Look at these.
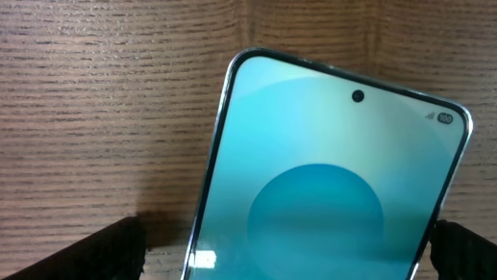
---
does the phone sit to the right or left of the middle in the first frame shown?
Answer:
right
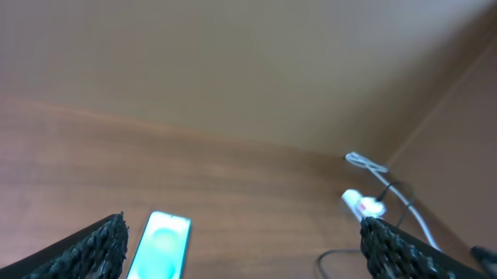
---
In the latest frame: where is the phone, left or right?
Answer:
left
